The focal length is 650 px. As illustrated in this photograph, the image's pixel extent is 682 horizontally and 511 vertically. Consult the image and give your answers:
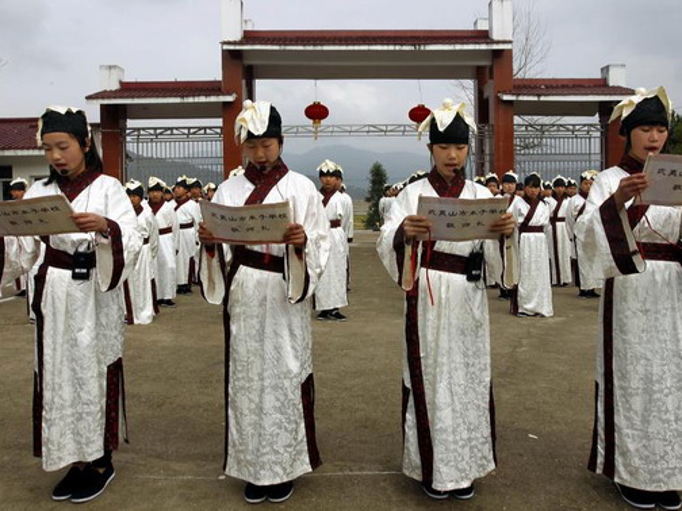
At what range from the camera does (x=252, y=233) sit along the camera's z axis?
10.7 ft

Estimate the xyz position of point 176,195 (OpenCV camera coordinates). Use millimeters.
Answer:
(-3100, -1136, 12256)

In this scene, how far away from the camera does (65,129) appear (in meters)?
3.46

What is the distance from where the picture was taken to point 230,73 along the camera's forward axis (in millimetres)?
17143

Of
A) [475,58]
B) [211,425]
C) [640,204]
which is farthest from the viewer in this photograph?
[475,58]

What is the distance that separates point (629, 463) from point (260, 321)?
6.79ft

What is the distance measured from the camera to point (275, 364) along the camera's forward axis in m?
3.47

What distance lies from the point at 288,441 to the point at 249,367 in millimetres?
452

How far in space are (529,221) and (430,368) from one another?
6.49 meters

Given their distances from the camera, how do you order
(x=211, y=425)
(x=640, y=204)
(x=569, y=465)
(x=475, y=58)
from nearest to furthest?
(x=640, y=204), (x=569, y=465), (x=211, y=425), (x=475, y=58)

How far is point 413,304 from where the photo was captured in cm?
348

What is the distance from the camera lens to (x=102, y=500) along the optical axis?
355cm

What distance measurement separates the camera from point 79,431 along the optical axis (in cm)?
351

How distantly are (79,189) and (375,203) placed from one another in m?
32.3

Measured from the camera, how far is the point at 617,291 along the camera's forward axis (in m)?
3.37

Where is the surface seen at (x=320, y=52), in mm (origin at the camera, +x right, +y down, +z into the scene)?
(-549, -5354, 17000)

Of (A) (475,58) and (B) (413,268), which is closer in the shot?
(B) (413,268)

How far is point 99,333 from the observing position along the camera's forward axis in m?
3.58

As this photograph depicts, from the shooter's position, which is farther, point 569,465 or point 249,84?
point 249,84

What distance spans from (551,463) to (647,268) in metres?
1.39

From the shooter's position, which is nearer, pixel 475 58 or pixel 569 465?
pixel 569 465

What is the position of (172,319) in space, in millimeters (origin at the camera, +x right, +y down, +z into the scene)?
(-2411, 921, 9303)

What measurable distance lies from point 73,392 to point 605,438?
2.86m
